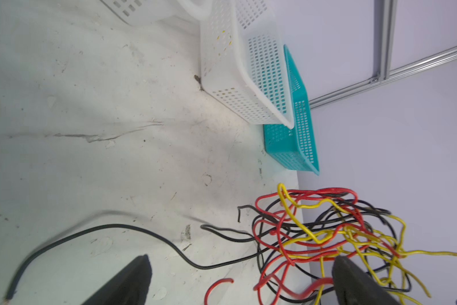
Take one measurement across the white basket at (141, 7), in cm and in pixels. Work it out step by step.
True span ≈ 12.1 cm
Edges: (108, 7), (211, 7)
Span in the image = 211 - 108 = 103 px
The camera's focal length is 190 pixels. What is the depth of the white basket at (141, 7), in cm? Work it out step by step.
Depth = focal length * true span / span in the image = 190 * 12.1 / 103 = 22.3 cm
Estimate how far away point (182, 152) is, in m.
0.289
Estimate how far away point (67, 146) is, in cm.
17.3
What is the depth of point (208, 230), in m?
0.300
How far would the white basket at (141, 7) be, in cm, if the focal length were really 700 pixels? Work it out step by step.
Depth = focal length * true span / span in the image = 700 * 12.1 / 103 = 82.2 cm
